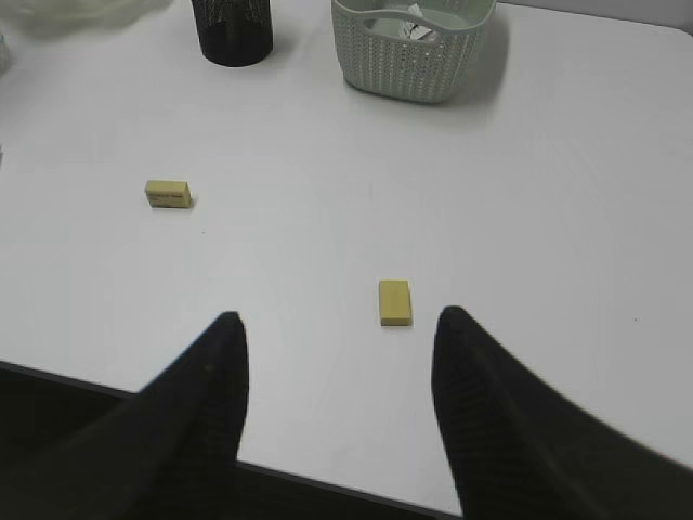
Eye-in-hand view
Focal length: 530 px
The vertical direction in the image that takes the gripper toward the basket at pixel (425, 70) is up.
Sliding the eraser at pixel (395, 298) over to the basket at pixel (425, 70) would move it in the image in this vertical direction: up.
From the jaws, the basket at pixel (425, 70) is off to the right as seen in the photo.
On the horizontal axis of the image, the gripper is positioned relative to the eraser on the left.
